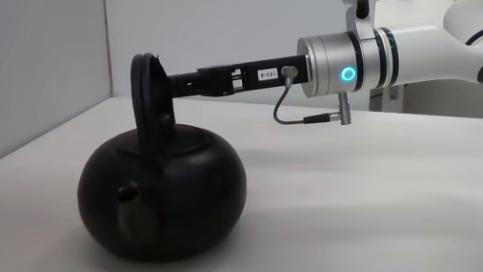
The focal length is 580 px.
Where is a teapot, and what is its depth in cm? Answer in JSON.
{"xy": [163, 186], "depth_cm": 41.9}
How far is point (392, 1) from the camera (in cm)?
252.8
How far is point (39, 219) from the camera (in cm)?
52.4
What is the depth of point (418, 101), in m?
2.626
